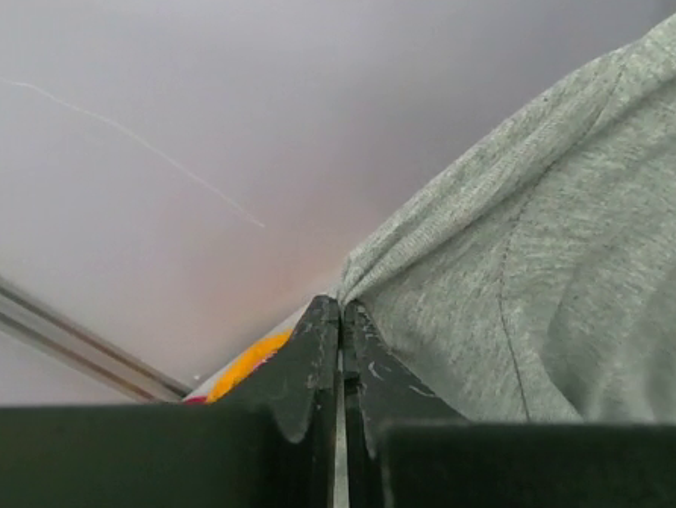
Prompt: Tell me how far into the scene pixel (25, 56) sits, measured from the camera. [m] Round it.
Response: 0.43 metres

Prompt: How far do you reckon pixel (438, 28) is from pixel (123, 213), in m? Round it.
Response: 0.33 metres

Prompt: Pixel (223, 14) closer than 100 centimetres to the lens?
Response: Yes

